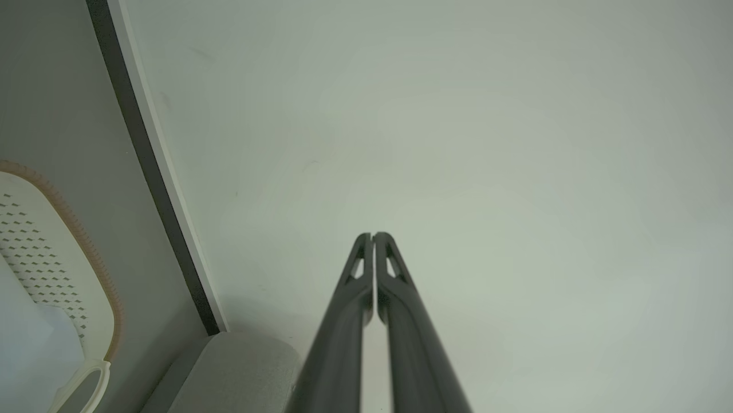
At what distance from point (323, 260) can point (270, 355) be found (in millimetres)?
260

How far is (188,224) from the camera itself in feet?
2.194

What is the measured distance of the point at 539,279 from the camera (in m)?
0.742

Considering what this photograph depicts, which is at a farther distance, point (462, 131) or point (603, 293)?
point (603, 293)

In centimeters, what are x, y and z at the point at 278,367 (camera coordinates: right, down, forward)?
(-20.8, 35.3, 64.5)

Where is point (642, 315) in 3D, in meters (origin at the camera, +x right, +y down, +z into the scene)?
(0.816, 0.290, 0.785)

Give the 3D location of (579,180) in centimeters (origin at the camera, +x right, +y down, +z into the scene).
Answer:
(47.4, -8.1, 60.9)

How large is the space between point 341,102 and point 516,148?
1.224ft

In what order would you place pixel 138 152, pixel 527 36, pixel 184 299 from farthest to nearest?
pixel 184 299, pixel 138 152, pixel 527 36

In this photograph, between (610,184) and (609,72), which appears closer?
(609,72)

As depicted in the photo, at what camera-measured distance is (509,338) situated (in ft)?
2.806

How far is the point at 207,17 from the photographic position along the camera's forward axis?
0.476 meters

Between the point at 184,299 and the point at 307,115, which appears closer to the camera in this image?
the point at 307,115

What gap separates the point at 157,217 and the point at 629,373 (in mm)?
1535

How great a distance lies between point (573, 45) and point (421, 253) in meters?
0.518

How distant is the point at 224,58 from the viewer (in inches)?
19.96

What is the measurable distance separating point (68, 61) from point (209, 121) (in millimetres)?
230

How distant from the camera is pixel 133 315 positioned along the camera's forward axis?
1.923 feet

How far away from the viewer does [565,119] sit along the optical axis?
1.802 feet

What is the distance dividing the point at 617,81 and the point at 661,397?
1.265 metres

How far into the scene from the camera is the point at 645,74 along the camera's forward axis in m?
0.503

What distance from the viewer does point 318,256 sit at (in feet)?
2.364

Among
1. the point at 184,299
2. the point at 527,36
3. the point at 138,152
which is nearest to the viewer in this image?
the point at 527,36
